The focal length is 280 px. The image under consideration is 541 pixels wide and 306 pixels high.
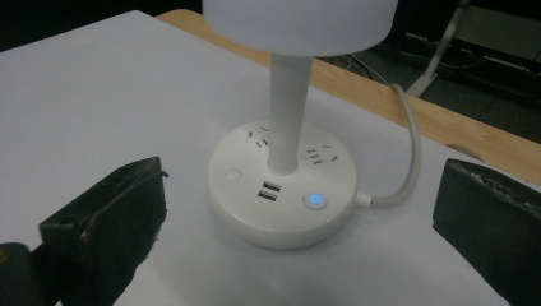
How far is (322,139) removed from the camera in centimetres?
23.8

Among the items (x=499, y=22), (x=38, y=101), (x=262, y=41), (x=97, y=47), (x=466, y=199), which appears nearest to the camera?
(x=466, y=199)

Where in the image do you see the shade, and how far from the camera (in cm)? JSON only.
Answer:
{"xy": [300, 21], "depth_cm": 10.1}

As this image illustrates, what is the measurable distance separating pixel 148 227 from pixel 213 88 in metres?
0.281

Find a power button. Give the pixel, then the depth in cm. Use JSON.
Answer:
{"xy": [315, 199], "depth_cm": 19.4}

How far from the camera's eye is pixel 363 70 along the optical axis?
6.067 ft

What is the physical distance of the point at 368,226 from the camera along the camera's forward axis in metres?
0.216

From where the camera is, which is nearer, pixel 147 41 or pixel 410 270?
pixel 410 270

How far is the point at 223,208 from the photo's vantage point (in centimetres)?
19.0

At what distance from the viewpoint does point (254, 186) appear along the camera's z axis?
202 millimetres

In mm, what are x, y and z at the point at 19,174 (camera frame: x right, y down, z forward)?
(-218, 19, 240)

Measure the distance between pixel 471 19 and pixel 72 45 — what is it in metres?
1.787

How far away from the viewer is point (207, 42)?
1.370ft

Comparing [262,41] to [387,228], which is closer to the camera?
[262,41]

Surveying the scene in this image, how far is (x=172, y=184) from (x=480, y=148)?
0.334 meters

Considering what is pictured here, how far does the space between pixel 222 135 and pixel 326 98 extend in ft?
0.436

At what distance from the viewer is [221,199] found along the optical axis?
194 mm

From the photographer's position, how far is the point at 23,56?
372 mm

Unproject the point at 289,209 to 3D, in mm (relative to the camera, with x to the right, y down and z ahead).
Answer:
(13, 39, 190)
